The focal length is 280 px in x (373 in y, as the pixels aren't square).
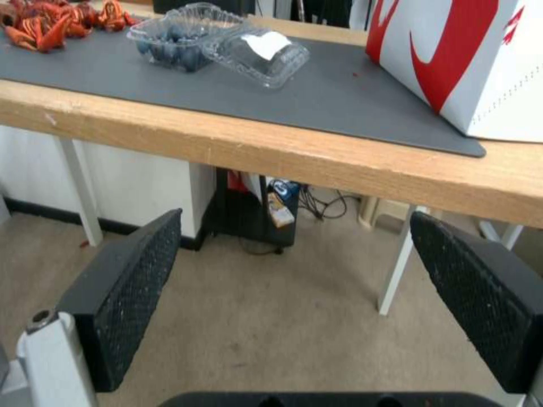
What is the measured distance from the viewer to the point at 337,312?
1.090m

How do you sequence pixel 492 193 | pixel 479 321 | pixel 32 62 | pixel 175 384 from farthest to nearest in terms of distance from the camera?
pixel 175 384, pixel 32 62, pixel 492 193, pixel 479 321

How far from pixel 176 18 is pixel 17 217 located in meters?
1.406

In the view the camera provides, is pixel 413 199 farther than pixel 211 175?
No

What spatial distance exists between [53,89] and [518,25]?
0.452 meters

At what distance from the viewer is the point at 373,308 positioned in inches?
44.11

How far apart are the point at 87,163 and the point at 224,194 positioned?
570 millimetres

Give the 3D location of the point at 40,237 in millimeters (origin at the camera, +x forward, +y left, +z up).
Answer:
(1235, 1050, -110)

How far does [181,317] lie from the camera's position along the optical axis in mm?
1014

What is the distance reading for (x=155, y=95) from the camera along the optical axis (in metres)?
0.295

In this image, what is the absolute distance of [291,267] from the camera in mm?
1224

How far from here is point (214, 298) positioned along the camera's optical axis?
108.3 cm

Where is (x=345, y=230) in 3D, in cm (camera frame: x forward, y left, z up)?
(143.3, -38.2, -10.3)

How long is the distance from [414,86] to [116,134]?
0.358 m

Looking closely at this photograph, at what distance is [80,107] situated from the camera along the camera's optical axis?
26.2cm

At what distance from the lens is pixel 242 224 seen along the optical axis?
1271mm

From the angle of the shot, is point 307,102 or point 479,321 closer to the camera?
point 479,321
